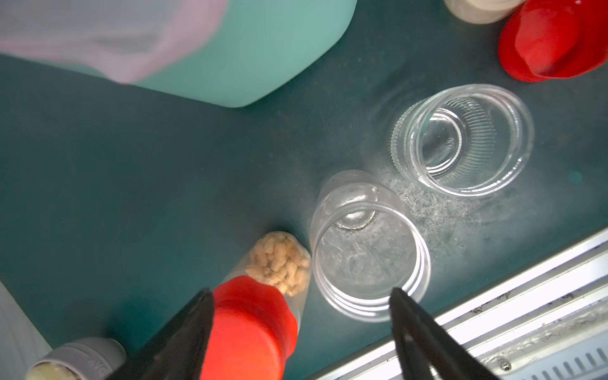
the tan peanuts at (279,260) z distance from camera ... 0.200 metres
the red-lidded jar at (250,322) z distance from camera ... 0.127 metres
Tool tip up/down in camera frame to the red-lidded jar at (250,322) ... Down
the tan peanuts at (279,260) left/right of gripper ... Left
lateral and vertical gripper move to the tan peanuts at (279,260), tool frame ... Left by 0.020 metres, down by 0.063 metres
